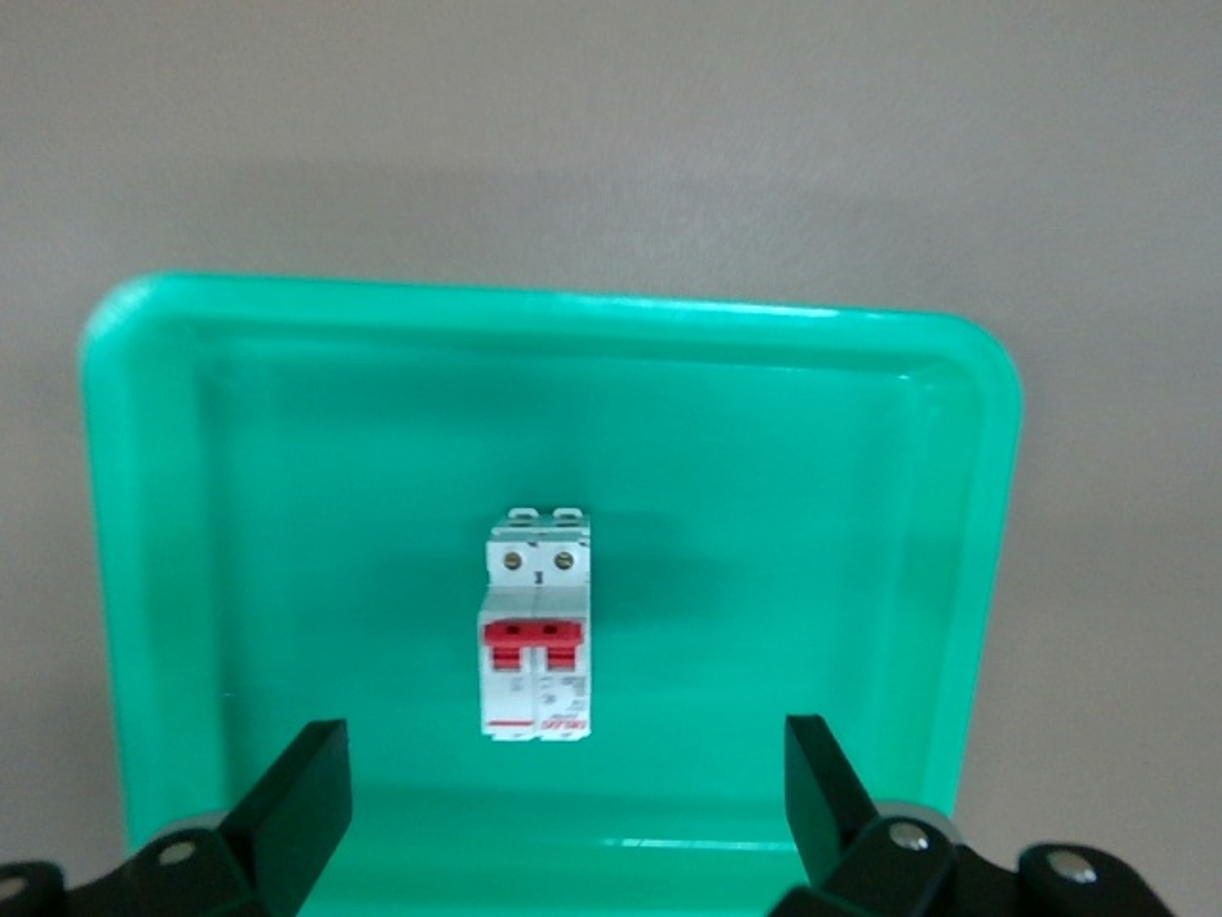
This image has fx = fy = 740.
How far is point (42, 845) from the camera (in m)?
0.323
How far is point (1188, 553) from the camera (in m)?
0.303
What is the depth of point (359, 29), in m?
0.255
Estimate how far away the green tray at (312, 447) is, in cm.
27.7
